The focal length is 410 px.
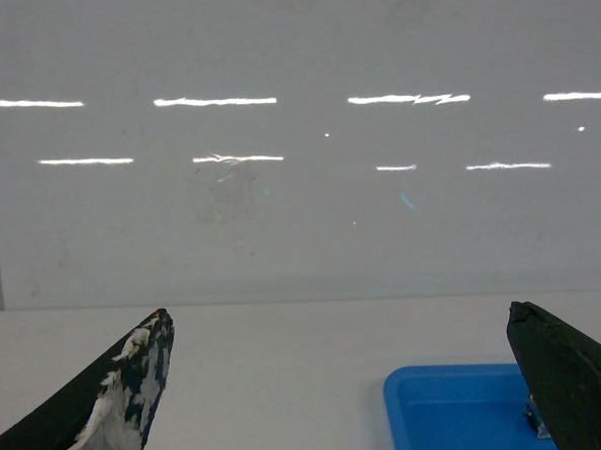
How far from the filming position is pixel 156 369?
0.287 ft

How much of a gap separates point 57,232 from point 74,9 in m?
0.30

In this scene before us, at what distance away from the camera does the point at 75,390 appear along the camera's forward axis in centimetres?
7.1

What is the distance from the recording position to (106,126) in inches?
21.94

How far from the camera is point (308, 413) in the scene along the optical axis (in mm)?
412

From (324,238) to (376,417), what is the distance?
0.851 feet

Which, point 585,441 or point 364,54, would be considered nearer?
point 585,441

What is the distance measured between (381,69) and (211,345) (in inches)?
16.83

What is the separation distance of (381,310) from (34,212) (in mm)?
502

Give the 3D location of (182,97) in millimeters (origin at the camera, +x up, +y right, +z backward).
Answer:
(173, -159, -553)

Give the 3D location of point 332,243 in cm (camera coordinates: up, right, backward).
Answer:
(-2.7, 4.7, -59.2)

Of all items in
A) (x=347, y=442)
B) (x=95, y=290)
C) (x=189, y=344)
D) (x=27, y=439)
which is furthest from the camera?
(x=95, y=290)

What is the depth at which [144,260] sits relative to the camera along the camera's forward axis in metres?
0.59

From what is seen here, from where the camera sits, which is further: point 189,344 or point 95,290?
point 95,290

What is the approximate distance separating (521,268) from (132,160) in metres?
0.59

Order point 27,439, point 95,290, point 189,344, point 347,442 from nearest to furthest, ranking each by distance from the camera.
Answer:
point 27,439, point 347,442, point 189,344, point 95,290

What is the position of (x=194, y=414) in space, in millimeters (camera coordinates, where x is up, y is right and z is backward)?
(-195, -109, -417)

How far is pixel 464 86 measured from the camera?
56.0 cm

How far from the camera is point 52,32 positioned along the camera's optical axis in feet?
1.76

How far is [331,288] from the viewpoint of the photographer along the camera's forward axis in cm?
60.5

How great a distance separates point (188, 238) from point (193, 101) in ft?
0.63

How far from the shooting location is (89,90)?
549mm

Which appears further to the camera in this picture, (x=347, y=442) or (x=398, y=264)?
(x=398, y=264)
